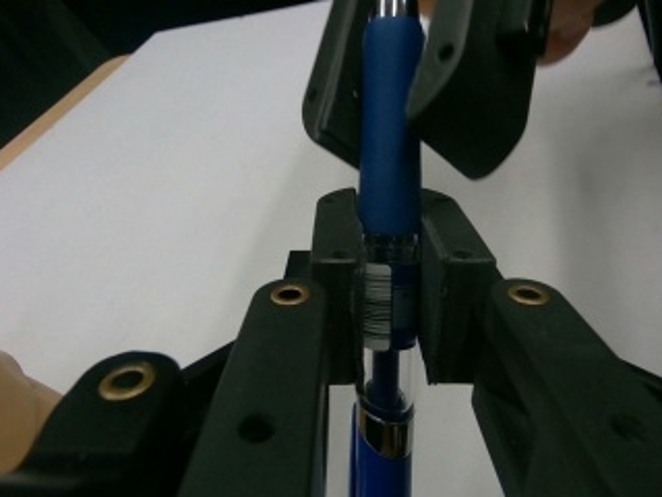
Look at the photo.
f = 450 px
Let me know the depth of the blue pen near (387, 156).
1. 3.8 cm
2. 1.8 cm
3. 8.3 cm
3.
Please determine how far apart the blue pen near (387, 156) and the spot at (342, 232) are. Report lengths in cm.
1.7 cm.
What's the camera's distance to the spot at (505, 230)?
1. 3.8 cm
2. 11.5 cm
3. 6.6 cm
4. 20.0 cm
4.
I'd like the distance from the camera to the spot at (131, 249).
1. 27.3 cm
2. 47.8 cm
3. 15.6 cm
1.
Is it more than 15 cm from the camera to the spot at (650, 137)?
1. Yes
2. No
1.
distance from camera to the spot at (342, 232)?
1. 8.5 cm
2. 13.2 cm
1.
